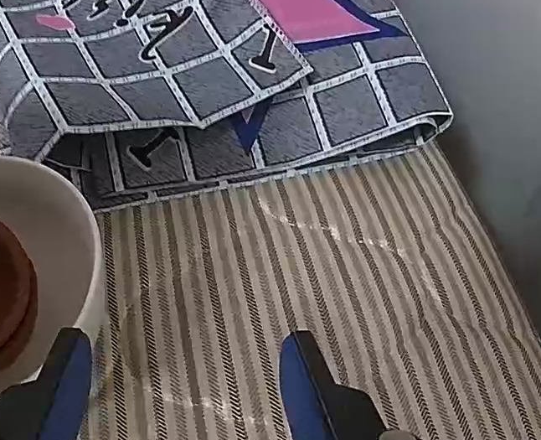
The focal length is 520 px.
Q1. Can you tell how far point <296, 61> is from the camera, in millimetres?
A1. Its depth is about 296 millimetres.

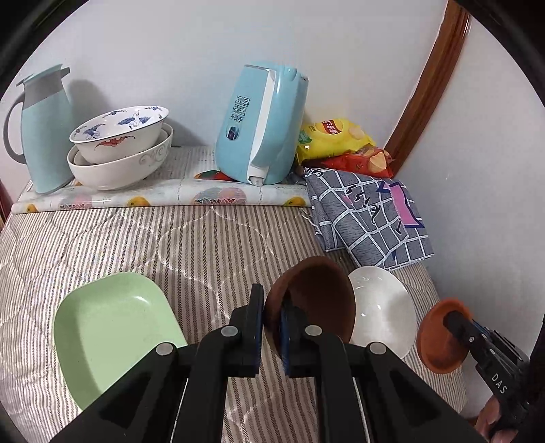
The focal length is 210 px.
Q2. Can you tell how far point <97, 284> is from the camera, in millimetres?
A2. Its depth is about 156 millimetres.

